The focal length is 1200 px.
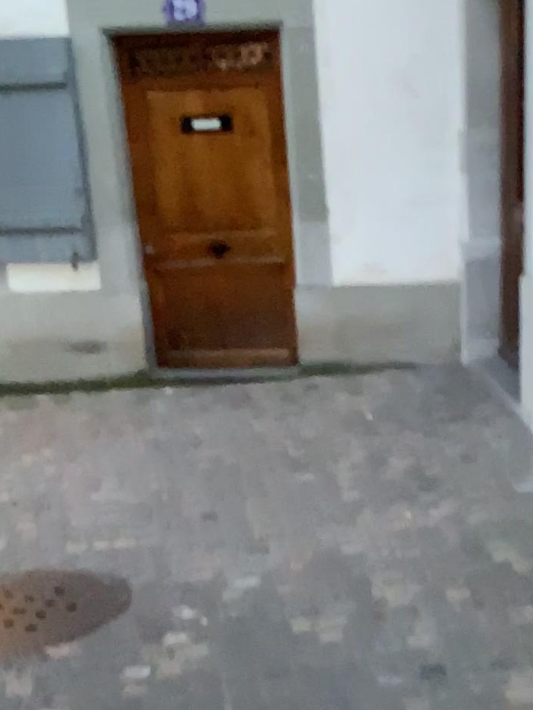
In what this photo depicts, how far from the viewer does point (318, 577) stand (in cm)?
398

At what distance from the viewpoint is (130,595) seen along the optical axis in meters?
4.03

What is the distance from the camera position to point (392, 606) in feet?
12.0

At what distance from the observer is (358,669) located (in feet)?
10.7
